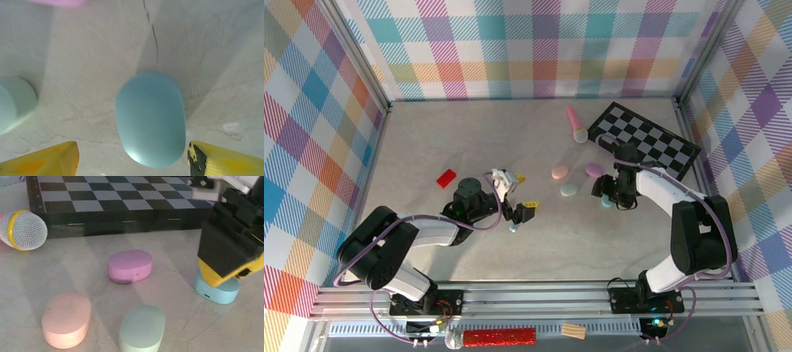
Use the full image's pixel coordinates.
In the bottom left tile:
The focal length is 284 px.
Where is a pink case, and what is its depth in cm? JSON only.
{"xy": [67, 319], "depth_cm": 25.9}
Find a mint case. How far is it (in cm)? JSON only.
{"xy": [142, 332], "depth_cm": 26.1}
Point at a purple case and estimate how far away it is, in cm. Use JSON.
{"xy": [131, 266], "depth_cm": 34.5}
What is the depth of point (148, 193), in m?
0.51
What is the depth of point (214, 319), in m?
0.33
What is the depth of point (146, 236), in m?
0.47
